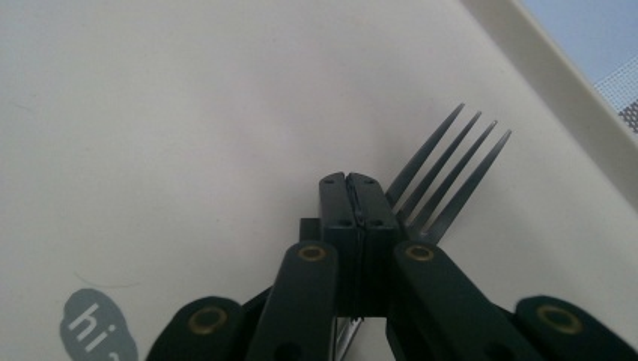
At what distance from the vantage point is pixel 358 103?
12.4cm

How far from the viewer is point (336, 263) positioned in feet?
0.216

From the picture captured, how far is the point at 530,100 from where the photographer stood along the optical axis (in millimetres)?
127

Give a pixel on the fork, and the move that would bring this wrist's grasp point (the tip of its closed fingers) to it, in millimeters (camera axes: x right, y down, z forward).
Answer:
[453, 179], offset (38, -7, 1)

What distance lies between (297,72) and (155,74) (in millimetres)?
53

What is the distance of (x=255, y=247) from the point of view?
111 millimetres

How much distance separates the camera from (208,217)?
0.113 m

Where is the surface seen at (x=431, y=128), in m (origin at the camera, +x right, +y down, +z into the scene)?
(0.043, -0.020, 0.123)

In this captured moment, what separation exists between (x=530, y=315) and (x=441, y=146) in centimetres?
7.7

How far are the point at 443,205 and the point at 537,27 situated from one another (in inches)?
3.83

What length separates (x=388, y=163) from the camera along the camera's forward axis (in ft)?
0.393

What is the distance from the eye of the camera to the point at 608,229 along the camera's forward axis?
0.119 metres

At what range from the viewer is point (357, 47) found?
0.129 metres

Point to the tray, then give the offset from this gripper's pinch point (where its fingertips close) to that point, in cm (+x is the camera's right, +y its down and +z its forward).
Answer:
(187, 113), offset (-5.7, -3.1, 0.7)

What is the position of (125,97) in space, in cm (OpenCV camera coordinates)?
(-7.1, -3.1, 12.0)

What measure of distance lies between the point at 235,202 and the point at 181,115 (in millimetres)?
38

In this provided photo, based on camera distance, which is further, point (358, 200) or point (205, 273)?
point (205, 273)

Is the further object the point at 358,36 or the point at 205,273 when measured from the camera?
the point at 358,36

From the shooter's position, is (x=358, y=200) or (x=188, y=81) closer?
(x=358, y=200)
